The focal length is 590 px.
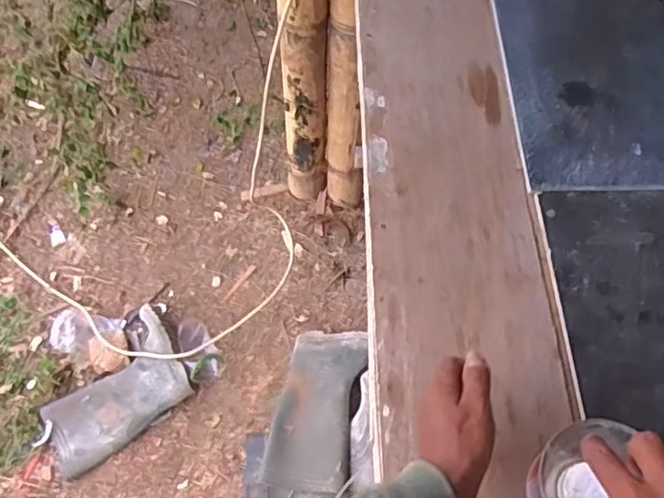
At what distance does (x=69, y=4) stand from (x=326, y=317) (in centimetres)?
99.9

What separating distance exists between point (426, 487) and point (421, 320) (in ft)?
0.786

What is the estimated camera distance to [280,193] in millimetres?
1690

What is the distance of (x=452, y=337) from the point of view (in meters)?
0.629

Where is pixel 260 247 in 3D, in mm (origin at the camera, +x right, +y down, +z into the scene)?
(-200, -4, 1639)

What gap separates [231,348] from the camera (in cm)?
150.7

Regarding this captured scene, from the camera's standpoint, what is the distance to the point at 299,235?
1.625 metres

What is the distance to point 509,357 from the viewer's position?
2.018ft

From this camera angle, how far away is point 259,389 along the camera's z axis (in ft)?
4.812

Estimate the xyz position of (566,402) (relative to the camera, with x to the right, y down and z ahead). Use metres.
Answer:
(0.234, 0.153, 0.585)

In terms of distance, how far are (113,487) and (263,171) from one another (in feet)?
3.028

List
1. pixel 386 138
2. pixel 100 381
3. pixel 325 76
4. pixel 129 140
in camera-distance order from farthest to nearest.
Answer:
pixel 129 140 > pixel 100 381 > pixel 325 76 > pixel 386 138

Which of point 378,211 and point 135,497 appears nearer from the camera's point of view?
point 378,211

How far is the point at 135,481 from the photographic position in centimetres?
137.3

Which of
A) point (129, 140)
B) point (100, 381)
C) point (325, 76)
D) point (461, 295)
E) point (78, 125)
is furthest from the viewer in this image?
point (129, 140)

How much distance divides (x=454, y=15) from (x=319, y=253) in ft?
2.787

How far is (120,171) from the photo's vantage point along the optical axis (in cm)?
172.4

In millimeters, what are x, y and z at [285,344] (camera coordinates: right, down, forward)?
(-118, 244, 1499)

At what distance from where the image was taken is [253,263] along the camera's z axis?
1.621 meters

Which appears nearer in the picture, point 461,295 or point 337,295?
point 461,295

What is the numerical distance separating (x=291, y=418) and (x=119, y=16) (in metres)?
1.192

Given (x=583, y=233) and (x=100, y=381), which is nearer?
(x=583, y=233)

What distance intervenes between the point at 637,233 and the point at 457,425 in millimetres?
369
